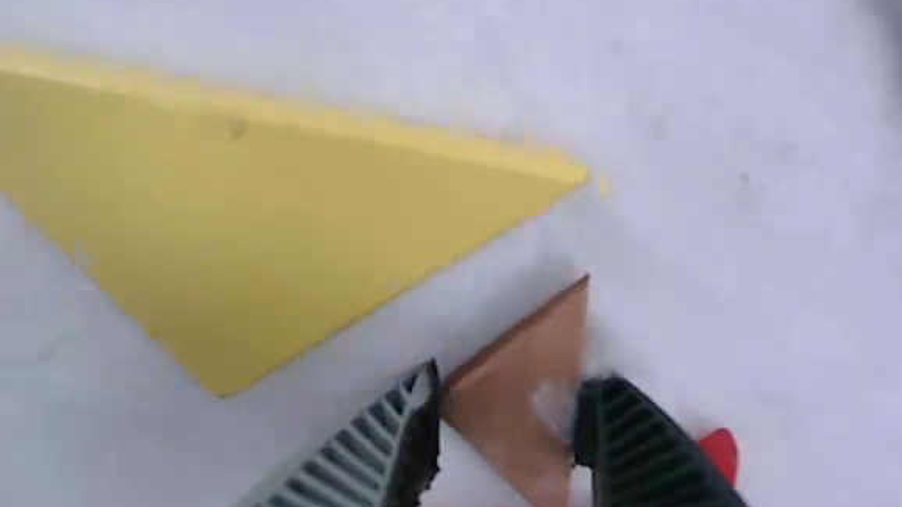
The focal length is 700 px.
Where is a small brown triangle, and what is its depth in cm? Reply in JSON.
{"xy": [511, 398], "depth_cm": 12.1}
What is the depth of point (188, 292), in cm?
10.7
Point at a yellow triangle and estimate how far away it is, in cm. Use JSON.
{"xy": [244, 222], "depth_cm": 10.2}
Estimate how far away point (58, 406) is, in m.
0.120
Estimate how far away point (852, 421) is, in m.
0.129
